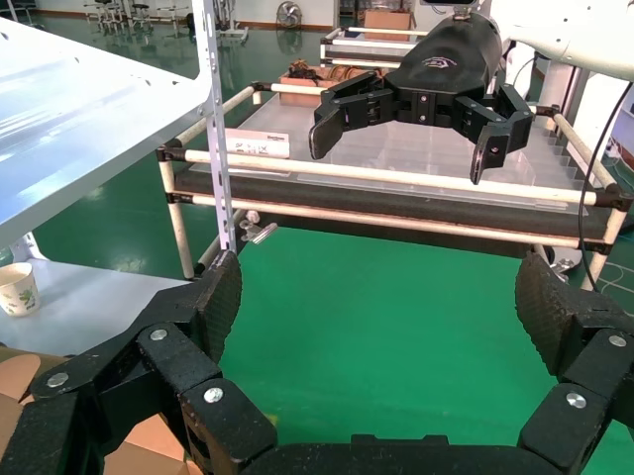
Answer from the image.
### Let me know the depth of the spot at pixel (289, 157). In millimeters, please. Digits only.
1121

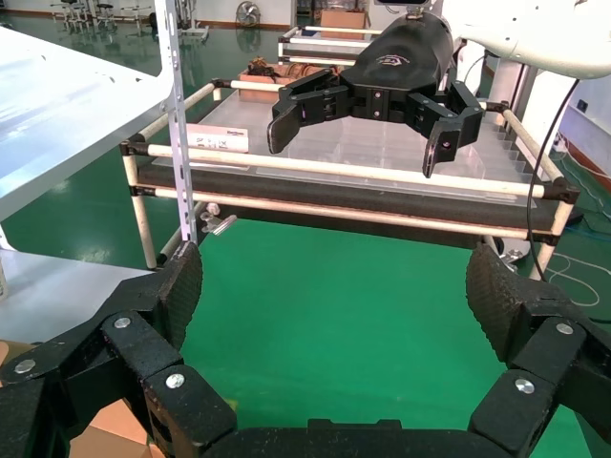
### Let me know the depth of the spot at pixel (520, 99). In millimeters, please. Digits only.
1538

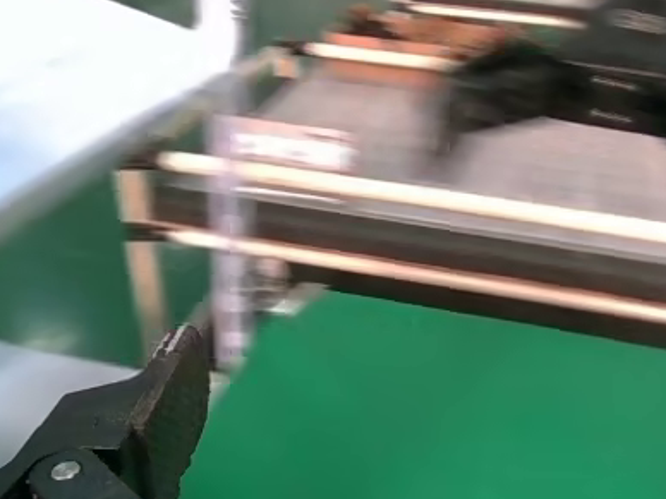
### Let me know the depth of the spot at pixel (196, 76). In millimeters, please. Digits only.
661

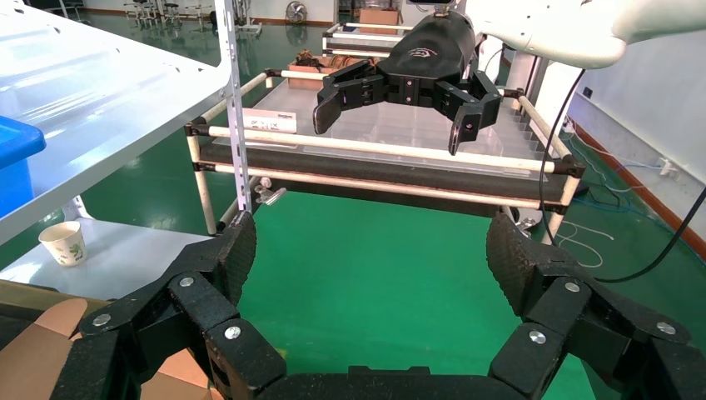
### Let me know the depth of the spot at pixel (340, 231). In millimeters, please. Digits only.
722

